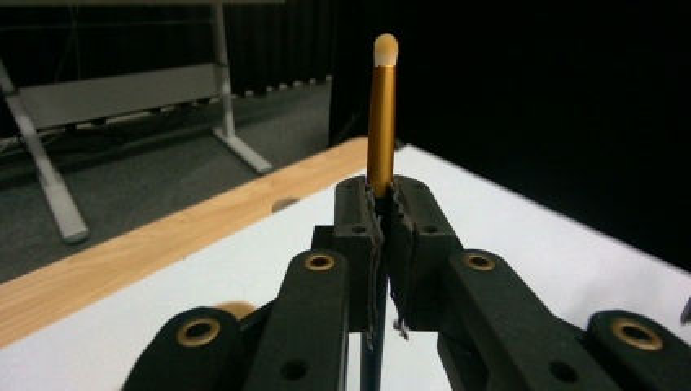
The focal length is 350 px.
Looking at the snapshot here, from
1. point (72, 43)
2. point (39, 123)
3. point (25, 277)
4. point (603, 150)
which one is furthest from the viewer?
point (72, 43)

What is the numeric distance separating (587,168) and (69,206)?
159.7 cm

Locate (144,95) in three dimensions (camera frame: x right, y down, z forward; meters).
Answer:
(-0.805, -0.403, 1.414)

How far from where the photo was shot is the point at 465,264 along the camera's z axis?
0.07 meters

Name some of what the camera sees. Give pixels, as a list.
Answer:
- slim makeup brush (380, 123)

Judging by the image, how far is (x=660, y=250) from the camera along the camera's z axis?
0.83 m

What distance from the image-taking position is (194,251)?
0.39 meters

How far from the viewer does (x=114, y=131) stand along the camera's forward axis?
1.72 m

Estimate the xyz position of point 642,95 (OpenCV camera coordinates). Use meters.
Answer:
(0.668, -0.223, 0.782)

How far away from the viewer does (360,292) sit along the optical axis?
7.9 cm

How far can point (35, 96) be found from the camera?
118.3 centimetres

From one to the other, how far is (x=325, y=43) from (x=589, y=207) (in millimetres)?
2058

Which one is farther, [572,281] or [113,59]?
[113,59]

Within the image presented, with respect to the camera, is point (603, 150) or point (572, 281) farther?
point (603, 150)

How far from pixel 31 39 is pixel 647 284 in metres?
1.85

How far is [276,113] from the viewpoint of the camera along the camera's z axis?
2106 mm

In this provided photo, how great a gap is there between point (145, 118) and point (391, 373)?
202.4cm

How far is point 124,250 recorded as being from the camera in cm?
38.0
